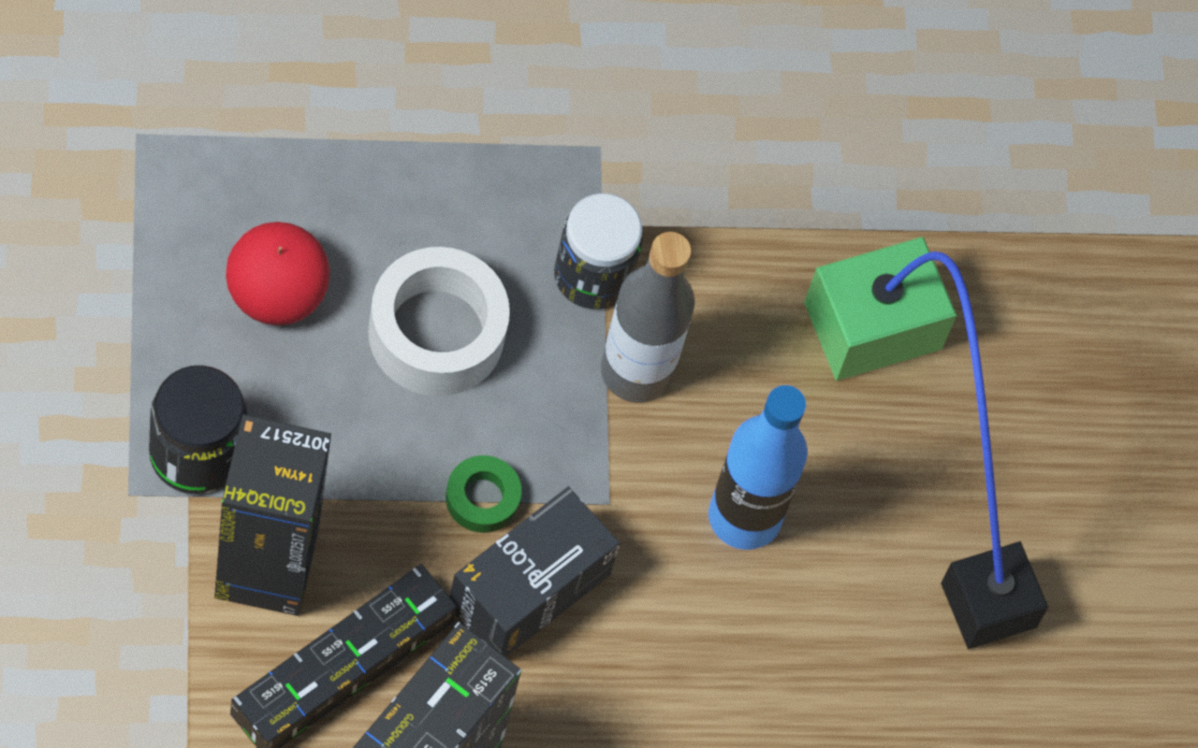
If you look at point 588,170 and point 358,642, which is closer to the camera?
point 358,642

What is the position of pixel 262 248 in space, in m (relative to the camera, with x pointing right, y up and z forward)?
(-0.268, 0.100, 3.600)

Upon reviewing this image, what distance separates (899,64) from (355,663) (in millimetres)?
1449

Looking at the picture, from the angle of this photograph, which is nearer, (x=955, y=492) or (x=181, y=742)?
(x=955, y=492)

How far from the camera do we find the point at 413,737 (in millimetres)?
3331

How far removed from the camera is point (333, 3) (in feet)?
15.45

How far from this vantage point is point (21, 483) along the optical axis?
14.633 ft

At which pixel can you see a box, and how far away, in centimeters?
(533, 572), 351.9 centimeters

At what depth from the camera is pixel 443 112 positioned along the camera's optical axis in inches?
183.92

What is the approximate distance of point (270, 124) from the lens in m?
4.64

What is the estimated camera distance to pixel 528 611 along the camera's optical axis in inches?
138.00

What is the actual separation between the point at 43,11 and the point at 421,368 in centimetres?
120.9

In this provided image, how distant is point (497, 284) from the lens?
3639 millimetres

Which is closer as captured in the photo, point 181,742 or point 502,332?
point 502,332

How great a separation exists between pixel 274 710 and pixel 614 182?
128.7 cm

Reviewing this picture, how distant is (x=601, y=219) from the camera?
3.62 m

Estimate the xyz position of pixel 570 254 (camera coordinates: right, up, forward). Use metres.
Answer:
(-0.023, 0.096, 3.623)

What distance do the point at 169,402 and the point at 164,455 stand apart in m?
0.05
